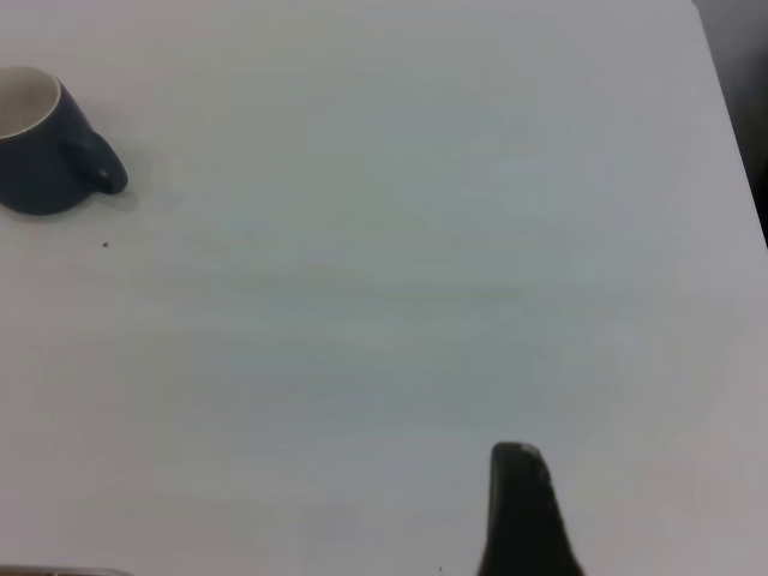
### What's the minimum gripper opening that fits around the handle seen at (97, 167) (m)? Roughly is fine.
approximately 0.03 m

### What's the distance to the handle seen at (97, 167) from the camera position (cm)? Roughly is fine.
approximately 56 cm

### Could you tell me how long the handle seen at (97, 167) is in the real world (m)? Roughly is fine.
approximately 0.06 m

